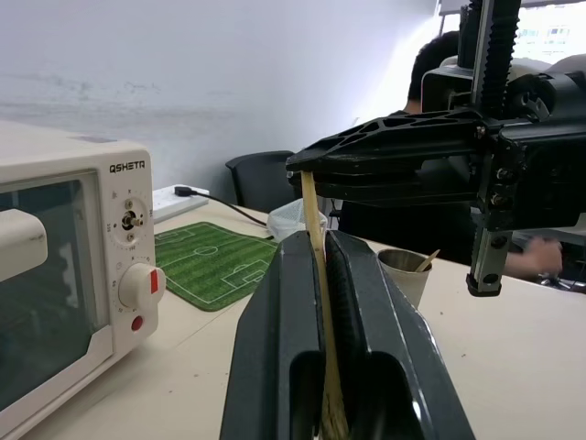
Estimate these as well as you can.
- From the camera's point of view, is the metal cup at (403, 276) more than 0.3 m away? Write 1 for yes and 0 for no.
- 1
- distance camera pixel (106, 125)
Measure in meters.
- The depth is 0.695 m.
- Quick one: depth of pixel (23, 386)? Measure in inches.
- Maybe 8.9 in.
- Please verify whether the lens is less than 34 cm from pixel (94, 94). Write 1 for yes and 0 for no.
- 0
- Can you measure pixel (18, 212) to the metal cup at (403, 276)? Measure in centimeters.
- Estimated: 33.9 cm.
